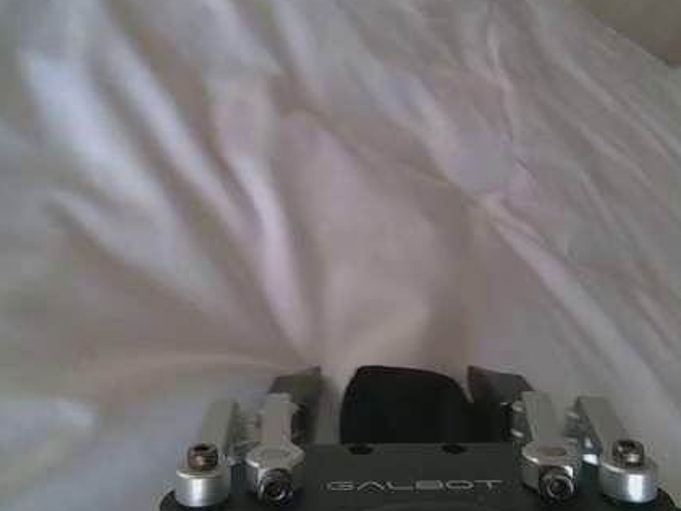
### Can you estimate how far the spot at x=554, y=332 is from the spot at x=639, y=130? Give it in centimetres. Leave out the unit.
49.0

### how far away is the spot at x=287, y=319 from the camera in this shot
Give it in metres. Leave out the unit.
0.215

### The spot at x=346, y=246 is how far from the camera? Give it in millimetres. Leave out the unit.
259

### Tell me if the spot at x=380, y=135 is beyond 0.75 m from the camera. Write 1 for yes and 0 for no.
0

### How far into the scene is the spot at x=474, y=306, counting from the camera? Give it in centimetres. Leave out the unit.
27.3

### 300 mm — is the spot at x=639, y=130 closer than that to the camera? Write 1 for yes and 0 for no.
0

